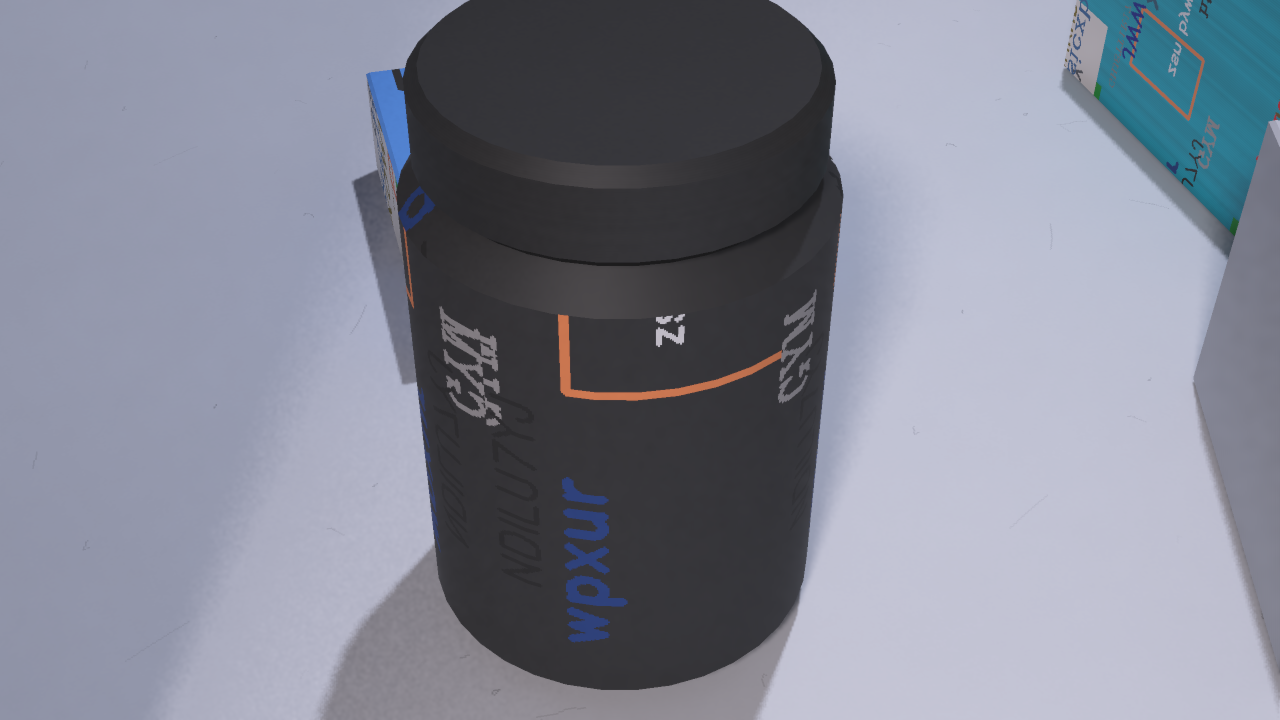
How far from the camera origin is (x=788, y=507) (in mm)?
241

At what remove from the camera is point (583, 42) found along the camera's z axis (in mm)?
216

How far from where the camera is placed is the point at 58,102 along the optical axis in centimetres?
39.8

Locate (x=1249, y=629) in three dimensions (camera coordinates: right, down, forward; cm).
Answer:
(10.2, 4.5, 26.6)

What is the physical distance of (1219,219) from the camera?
0.36 meters

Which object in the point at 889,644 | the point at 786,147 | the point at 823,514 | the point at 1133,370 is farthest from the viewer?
the point at 1133,370

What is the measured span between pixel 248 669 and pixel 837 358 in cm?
13.1

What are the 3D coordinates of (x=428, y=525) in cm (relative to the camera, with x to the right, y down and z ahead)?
(-3.8, 3.0, 28.4)

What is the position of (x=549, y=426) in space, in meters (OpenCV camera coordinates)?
(-0.012, 0.009, 0.215)

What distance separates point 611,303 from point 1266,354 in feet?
0.43

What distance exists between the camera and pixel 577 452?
0.22m

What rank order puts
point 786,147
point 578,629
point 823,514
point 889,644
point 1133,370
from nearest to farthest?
point 786,147 < point 578,629 < point 889,644 < point 823,514 < point 1133,370

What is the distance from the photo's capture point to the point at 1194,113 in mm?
360

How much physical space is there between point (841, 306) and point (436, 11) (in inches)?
6.52

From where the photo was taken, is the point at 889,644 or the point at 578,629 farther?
the point at 889,644

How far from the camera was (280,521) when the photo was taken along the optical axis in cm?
28.4

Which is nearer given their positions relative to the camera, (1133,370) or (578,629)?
(578,629)

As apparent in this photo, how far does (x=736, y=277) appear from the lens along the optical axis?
0.672ft

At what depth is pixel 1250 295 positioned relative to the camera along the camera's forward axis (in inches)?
11.13

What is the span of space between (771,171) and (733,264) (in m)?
0.01

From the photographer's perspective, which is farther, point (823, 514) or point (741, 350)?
point (823, 514)

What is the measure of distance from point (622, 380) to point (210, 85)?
9.29 inches

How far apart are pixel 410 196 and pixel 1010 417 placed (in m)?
0.14
